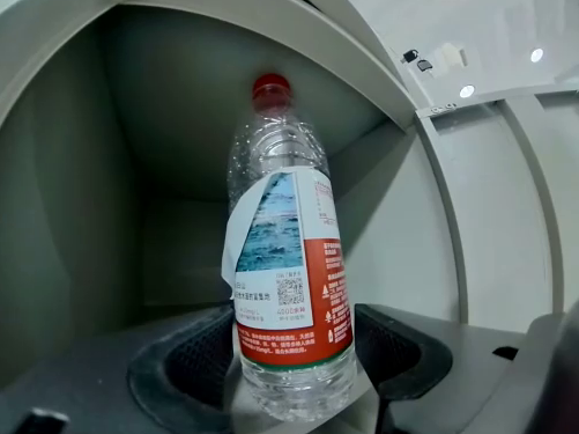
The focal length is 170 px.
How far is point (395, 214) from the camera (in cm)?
17.7
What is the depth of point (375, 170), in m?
0.20
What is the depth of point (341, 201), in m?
0.24
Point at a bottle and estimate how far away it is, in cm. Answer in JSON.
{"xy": [291, 309], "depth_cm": 6.1}
